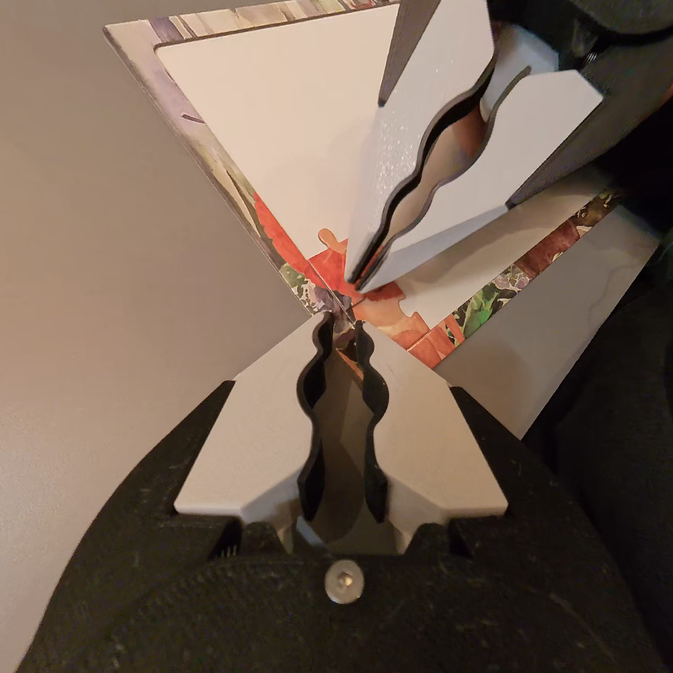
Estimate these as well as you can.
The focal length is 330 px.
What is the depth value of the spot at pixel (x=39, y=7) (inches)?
6.3 in
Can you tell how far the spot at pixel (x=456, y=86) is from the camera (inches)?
4.7 in
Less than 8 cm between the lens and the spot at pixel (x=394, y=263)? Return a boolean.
False
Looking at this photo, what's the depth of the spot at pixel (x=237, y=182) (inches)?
6.5 in
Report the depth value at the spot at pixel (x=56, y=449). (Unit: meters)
0.114 m
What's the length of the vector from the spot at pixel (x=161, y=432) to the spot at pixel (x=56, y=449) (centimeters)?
3.1 cm
